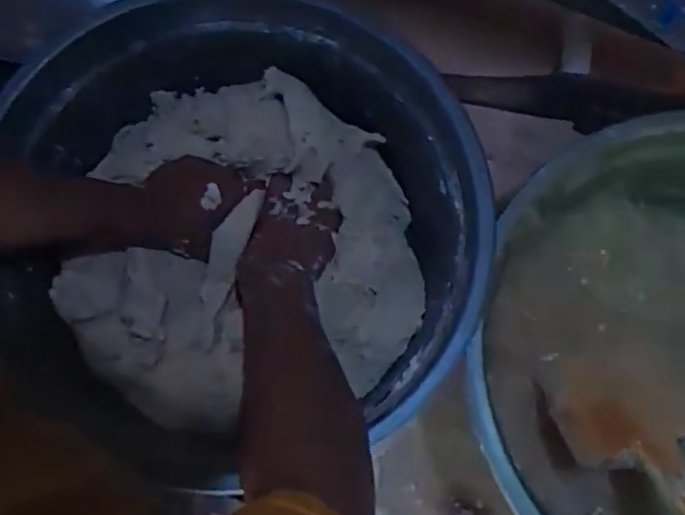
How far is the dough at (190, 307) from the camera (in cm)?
61.8
